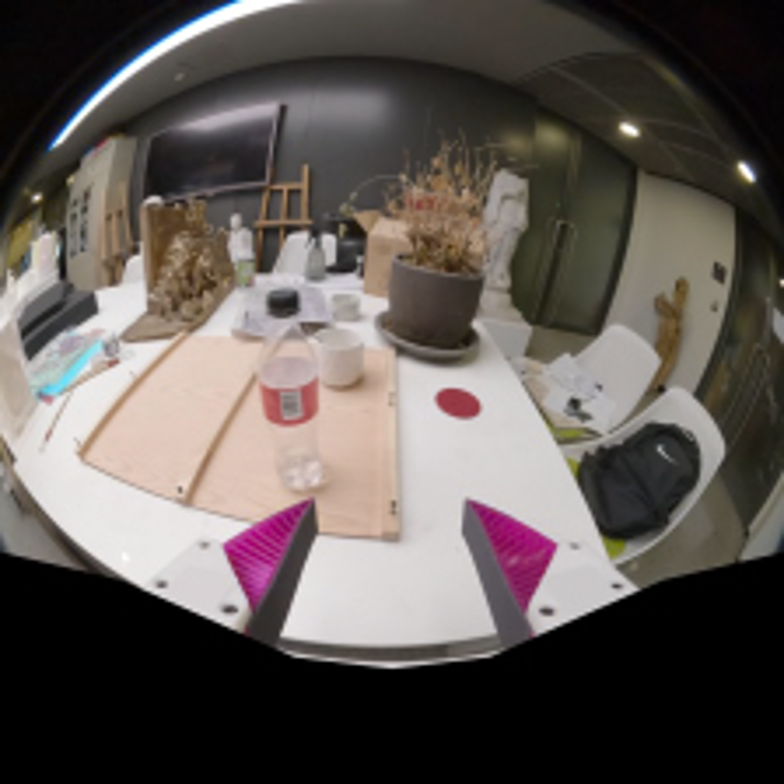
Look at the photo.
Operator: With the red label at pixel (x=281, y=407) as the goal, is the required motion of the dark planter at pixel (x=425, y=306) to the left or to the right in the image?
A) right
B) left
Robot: B
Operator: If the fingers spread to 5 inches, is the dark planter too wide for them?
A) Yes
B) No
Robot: A
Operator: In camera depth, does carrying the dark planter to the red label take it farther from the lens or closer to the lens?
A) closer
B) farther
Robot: A
